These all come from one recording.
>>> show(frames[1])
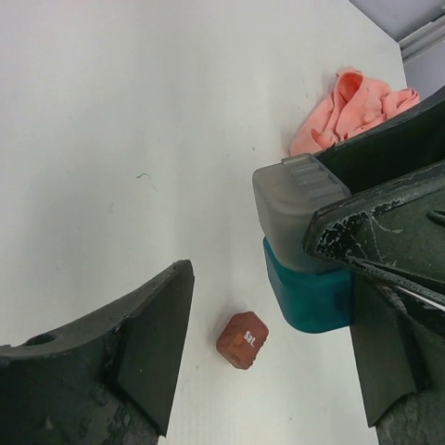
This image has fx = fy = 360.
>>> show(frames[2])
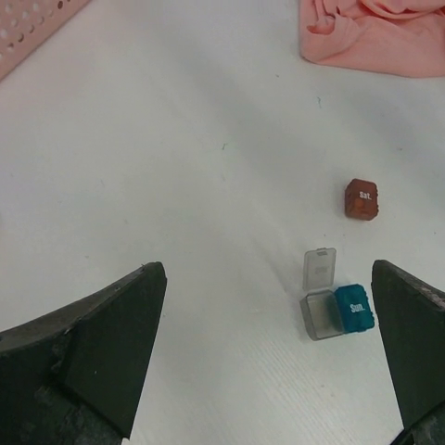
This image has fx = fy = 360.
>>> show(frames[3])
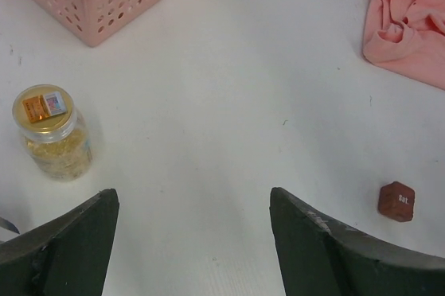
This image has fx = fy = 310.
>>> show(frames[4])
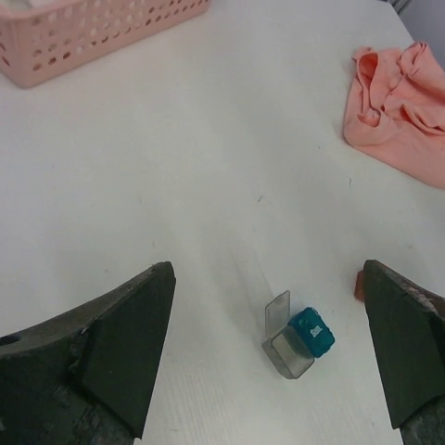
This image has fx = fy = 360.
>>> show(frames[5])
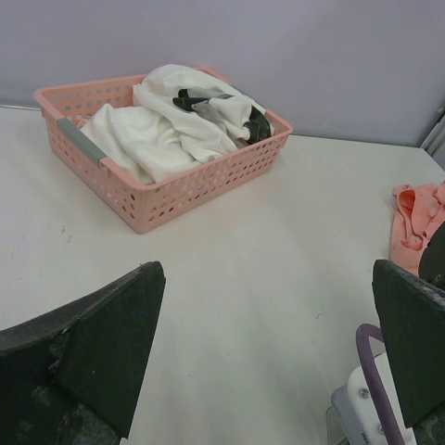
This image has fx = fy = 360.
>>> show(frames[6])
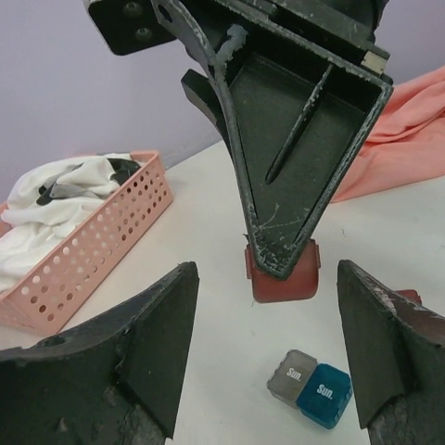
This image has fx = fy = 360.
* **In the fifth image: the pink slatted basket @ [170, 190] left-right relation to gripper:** Left.
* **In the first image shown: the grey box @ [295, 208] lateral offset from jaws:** Right 1 cm.
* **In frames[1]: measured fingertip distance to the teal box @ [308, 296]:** 3 cm.
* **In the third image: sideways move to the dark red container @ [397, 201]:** Right 22 cm.
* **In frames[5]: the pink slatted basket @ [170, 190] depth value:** 42 cm.
